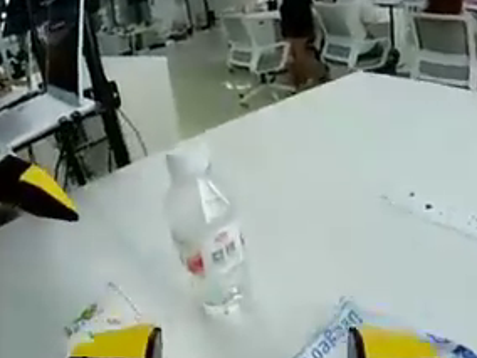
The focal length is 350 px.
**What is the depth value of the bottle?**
27.2 cm

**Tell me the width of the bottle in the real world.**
5.4 cm

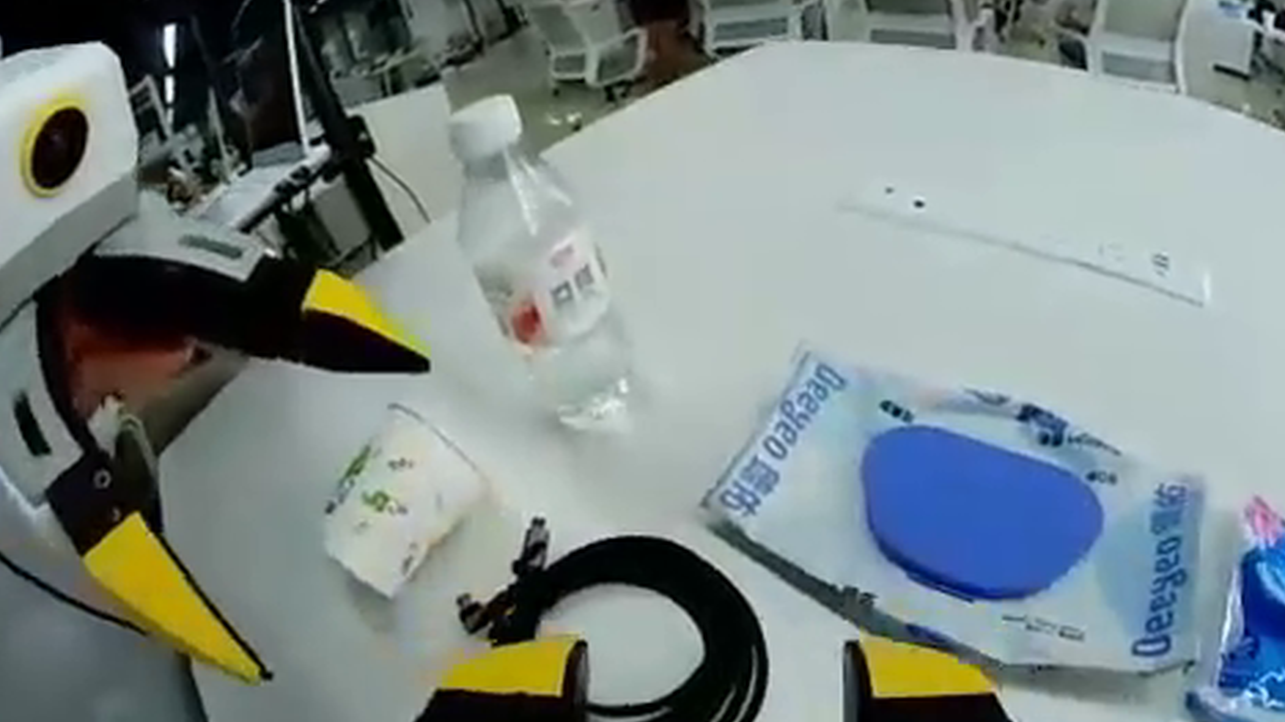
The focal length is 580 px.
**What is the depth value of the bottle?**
23.6 cm

